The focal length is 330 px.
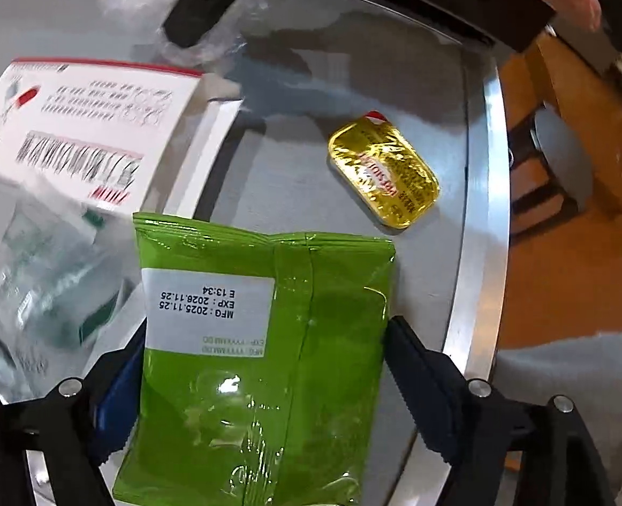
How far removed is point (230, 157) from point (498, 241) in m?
0.135

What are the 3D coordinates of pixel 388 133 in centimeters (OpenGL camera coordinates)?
(3.5, 5.2, -13.5)

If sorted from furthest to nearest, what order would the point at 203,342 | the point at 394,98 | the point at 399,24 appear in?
the point at 399,24 → the point at 394,98 → the point at 203,342

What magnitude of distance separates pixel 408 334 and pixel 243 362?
2.11 inches

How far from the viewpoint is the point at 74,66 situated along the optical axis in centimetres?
10.7

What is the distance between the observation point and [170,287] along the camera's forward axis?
0.299 feet

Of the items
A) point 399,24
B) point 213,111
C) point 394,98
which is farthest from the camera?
point 399,24

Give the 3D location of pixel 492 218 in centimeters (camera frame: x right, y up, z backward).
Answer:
(9.3, 1.7, -14.9)

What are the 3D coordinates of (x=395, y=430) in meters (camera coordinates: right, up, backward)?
(0.037, -0.075, -0.122)

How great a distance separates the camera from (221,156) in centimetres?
13.3

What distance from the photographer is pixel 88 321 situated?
9.3 cm

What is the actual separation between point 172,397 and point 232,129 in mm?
112

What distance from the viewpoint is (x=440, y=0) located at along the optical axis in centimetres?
16.3

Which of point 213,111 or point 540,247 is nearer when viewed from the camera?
point 213,111

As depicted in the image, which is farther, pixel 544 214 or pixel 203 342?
pixel 544 214

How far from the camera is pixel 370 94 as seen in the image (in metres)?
0.158

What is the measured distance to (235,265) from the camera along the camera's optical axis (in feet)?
0.320

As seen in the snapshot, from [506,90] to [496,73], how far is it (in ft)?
4.938

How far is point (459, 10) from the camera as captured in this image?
16.4 cm

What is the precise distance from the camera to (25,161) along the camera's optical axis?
3.71 inches

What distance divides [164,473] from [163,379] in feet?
0.108

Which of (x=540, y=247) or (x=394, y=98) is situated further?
(x=540, y=247)

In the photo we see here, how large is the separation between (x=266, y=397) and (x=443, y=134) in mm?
154
